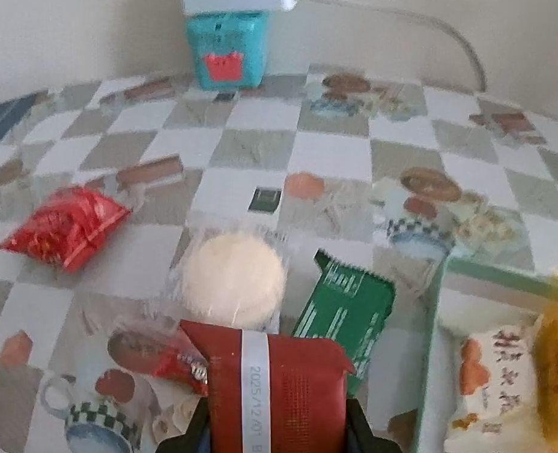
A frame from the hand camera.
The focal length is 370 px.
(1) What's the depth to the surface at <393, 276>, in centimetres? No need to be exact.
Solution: 23 cm
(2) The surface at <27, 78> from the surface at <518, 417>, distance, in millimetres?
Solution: 698 mm
